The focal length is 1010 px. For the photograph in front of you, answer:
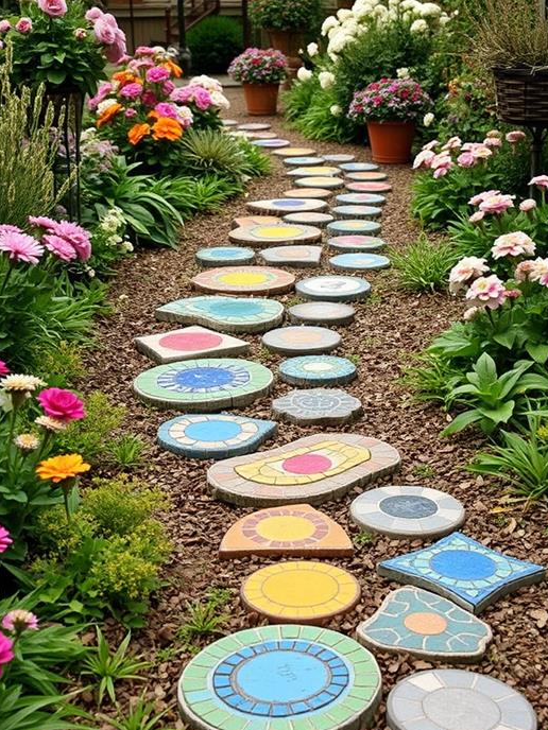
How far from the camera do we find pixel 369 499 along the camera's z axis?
3.36 m

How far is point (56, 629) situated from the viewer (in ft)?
8.02

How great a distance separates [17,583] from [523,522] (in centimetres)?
157

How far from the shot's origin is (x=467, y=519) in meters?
3.26

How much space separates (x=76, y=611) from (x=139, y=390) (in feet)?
5.54

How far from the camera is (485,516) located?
10.7 feet

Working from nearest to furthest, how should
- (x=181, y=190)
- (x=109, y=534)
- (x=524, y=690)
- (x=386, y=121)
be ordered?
(x=524, y=690)
(x=109, y=534)
(x=181, y=190)
(x=386, y=121)

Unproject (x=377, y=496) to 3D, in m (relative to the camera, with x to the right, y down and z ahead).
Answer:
(0.35, 0.44, 3.37)

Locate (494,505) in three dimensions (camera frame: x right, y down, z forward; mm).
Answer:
(729, 466, 3336)

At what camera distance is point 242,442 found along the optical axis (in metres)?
3.73

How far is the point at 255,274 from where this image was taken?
578 cm

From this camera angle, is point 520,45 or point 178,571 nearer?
point 178,571

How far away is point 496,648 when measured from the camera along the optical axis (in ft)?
8.54

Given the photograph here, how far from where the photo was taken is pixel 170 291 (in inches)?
220

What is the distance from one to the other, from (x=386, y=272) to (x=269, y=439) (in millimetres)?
2221

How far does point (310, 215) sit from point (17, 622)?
5266 mm

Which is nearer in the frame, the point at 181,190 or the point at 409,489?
the point at 409,489

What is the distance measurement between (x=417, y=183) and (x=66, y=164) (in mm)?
2489

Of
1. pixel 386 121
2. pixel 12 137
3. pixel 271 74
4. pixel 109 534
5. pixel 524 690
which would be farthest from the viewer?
pixel 271 74

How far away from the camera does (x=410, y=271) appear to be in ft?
18.1

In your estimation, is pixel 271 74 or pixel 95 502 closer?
pixel 95 502

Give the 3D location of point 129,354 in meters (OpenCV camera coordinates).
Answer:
(-0.67, -0.05, 4.68)

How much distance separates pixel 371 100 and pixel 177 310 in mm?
4147
